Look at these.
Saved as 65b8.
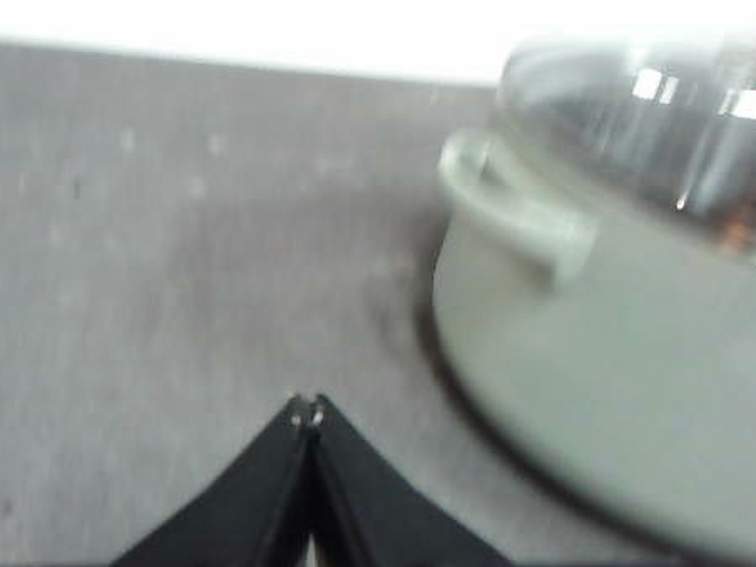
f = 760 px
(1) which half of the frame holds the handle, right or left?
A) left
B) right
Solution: B
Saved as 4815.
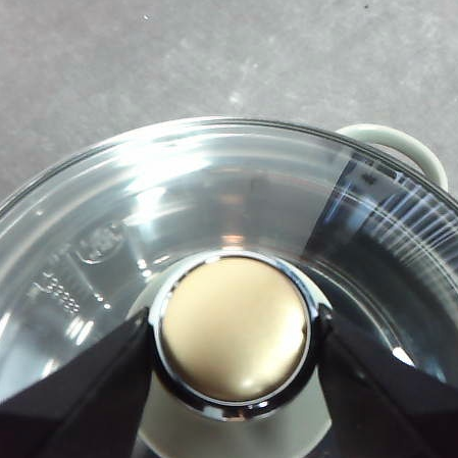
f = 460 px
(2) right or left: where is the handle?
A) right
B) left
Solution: A
